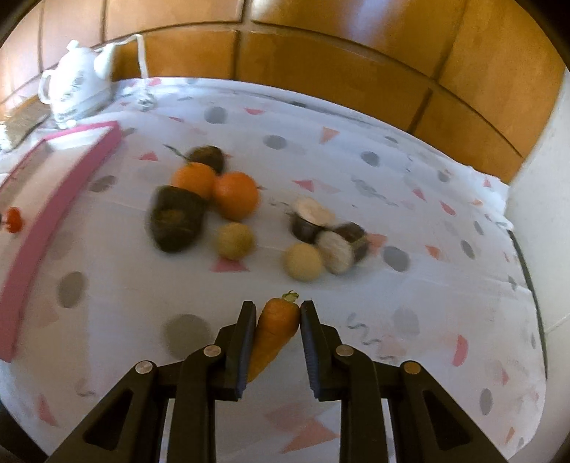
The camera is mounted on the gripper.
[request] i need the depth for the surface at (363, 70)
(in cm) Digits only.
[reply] 34.0
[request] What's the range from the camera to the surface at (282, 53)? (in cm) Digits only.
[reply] 33.9
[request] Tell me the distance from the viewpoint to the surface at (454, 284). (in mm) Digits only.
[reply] 198
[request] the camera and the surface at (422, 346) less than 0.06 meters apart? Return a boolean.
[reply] false
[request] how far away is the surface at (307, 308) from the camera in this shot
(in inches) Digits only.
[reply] 4.2
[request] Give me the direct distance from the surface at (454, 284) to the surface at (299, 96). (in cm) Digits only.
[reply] 40.5
